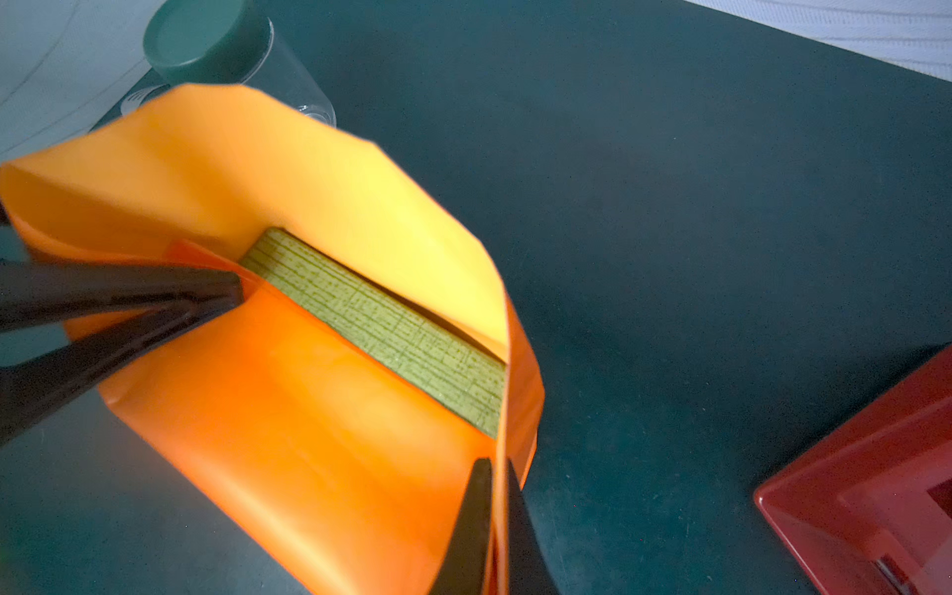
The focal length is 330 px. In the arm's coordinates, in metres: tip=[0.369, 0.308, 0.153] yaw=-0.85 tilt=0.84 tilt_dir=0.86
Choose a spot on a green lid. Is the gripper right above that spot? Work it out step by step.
Green lid: pixel (206, 40)
Spot straight below the gripper: (514, 452)
Offset right in the image ≈ -0.199 m
Offset up in the image ≈ 0.244 m
Image right, in the arm's axes = (cos(yaw), sin(yaw)) = (cos(-0.85), sin(-0.85)) = (0.660, -0.751)
Image up, in the arm's axes = (-sin(yaw), cos(yaw)) = (0.751, 0.660)
Move = offset right * image right + offset up * image up = -0.199 * (0.660, -0.751) + 0.244 * (0.751, 0.660) = (0.052, 0.310) m
New position = tip + move = (0.369, 0.308) + (0.052, 0.310) = (0.421, 0.618) m
Distance to move = sqrt(0.052^2 + 0.310^2) = 0.314 m
Lined up (within 0.02 m)? 0.314 >= 0.02, so no
